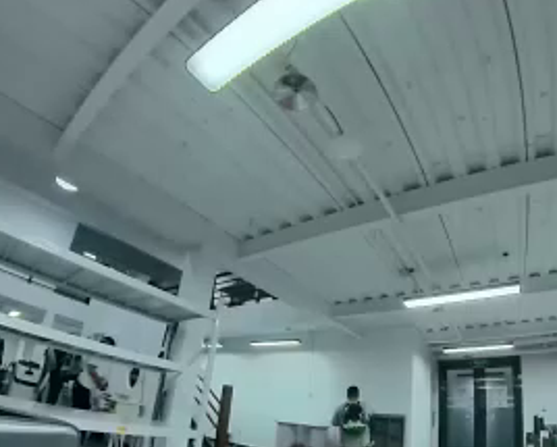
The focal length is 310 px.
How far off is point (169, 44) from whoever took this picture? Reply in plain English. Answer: Close to 1.66 m.
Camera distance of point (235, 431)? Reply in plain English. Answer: Approximately 5.40 m.
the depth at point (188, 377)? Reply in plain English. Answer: I'd estimate 2.25 m.
